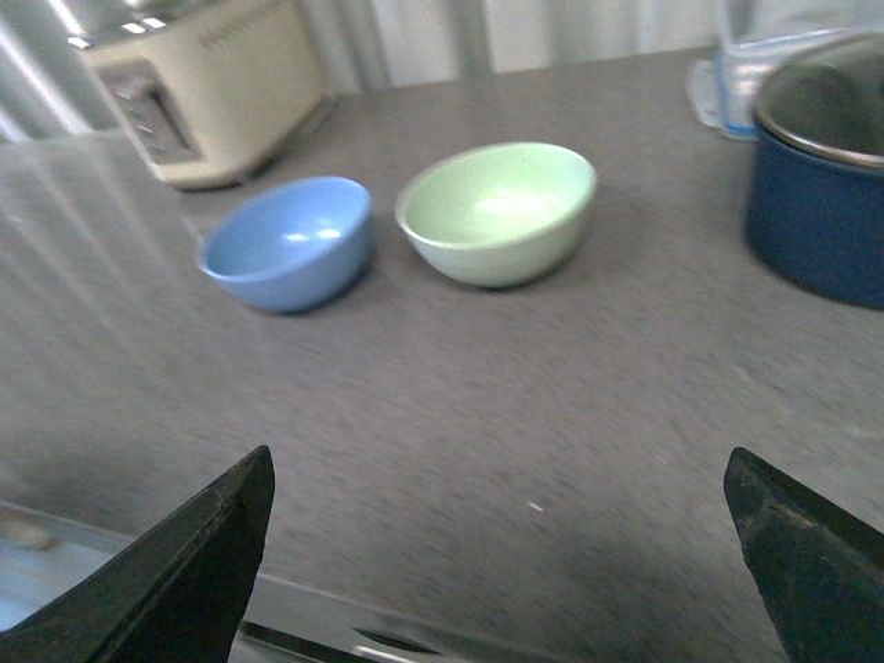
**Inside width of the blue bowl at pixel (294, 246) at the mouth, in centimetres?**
13

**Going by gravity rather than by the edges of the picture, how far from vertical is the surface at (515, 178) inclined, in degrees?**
17

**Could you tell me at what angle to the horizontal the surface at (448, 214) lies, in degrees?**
63

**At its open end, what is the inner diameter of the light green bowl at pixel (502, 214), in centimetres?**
13

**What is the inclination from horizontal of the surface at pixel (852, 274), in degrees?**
85

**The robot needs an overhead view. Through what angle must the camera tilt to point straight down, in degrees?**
50

